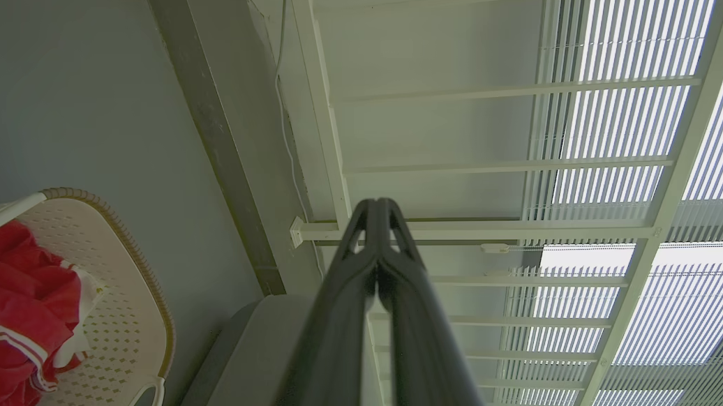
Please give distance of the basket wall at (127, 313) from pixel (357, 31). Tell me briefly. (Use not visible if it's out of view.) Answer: As the crow flies, the basket wall at (127, 313) to pixel (357, 31) is 807 millimeters.
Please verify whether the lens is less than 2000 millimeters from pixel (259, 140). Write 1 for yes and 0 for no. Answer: 1
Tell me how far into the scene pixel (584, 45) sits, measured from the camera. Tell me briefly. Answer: Measured from the camera, pixel (584, 45) is 737 millimeters away.
